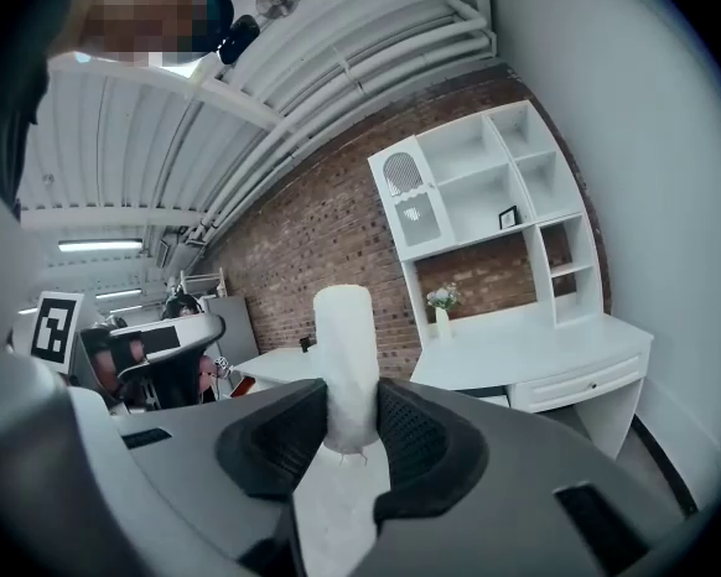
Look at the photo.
In three-dimensional space, how far apart are the small white cylinder at (347, 344) and the surface at (434, 355)? Answer in mm. Answer in JSON.
Answer:
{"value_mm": 918}
What's the straight distance from the surface at (477, 390) over to the surface at (410, 118)? Answer in mm. Answer in JSON.
Answer:
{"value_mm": 1754}
From the camera, how far is the small white cylinder at (347, 344)? Answer in mm. Answer in JSON.
Answer:
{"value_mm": 101}
Please report the distance between the lens and the surface at (434, 355). Answer in mm. Answer in JSON.
Answer:
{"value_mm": 878}
As seen in the photo, which lies farther from the camera: the surface at (477, 390) or the surface at (382, 211)? Answer in JSON.
Answer:
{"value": "surface at (382, 211)"}
For my depth test, please say which of the surface at (351, 381) and the surface at (410, 118) is the farther object. Answer in JSON.
Answer:
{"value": "surface at (410, 118)"}
What is the direct line distance between the surface at (382, 211) and the surface at (333, 225)? Answer in mm. Answer in JSON.
Answer:
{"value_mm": 428}
